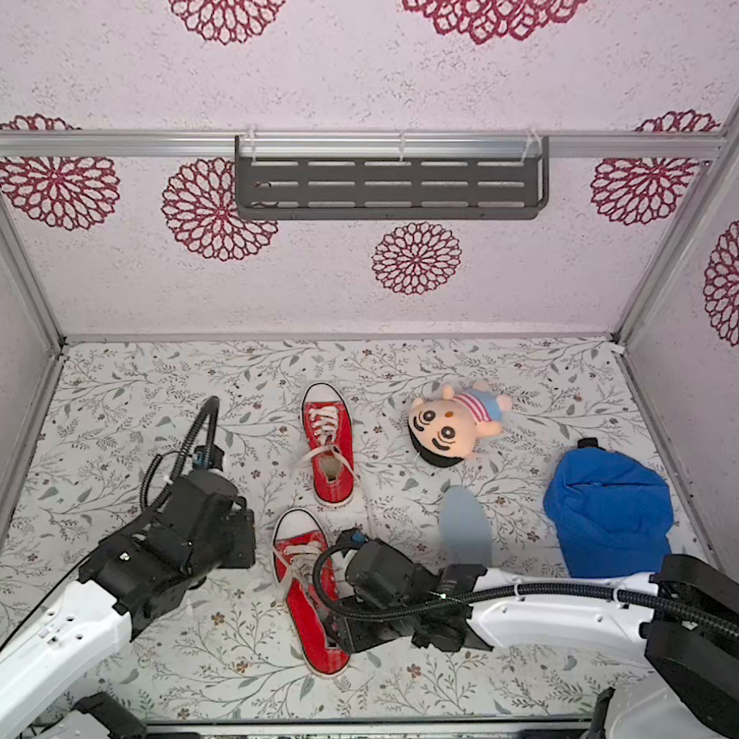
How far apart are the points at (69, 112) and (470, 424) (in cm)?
80.5
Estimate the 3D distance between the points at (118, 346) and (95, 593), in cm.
77.6
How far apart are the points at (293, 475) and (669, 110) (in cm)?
82.8
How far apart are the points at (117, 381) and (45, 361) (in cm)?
21.2
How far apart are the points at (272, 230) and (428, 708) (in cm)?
80.6
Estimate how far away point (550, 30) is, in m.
0.839
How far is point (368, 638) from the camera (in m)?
0.751
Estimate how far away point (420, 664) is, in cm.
83.9
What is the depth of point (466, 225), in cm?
109.0
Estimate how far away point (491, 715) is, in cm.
79.8
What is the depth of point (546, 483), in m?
1.012
